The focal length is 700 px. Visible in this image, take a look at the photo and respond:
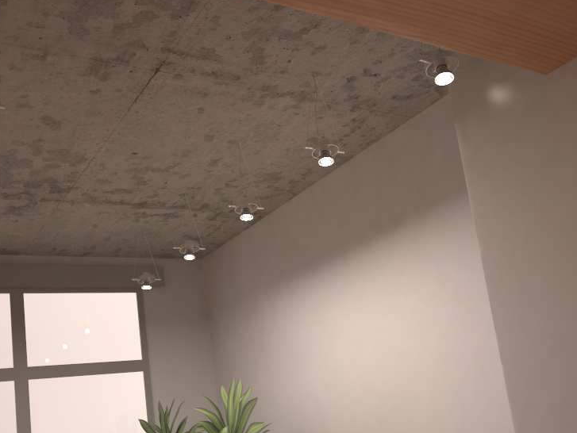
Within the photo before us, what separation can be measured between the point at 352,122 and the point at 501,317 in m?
1.85

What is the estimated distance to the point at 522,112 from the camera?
257 cm

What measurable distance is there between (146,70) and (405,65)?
126 cm

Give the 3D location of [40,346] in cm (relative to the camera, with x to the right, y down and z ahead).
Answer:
(-196, 103, 557)

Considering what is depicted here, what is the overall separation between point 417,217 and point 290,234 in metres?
1.39

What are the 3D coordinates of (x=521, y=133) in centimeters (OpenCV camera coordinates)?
(85, -30, 257)

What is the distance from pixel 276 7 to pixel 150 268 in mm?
3687

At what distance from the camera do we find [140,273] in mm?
6158

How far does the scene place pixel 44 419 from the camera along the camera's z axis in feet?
17.7

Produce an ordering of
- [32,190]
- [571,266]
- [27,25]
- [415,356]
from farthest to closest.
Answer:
[32,190] → [415,356] → [27,25] → [571,266]

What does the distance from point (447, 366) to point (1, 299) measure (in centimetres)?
358

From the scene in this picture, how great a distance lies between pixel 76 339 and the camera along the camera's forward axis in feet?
18.8

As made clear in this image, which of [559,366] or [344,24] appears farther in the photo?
[344,24]

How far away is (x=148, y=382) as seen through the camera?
232 inches

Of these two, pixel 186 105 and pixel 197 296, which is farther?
pixel 197 296

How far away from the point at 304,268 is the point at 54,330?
2149mm

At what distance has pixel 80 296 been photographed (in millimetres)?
5869

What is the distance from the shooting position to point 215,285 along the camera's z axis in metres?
6.30

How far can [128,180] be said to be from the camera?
179 inches

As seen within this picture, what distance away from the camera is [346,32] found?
322 cm

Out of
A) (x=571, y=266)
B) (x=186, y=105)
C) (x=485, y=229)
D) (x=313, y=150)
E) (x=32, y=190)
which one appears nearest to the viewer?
(x=571, y=266)

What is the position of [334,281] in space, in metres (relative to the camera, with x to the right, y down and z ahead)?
(0.31, 0.45, 4.74)

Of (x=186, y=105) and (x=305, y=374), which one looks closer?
(x=186, y=105)
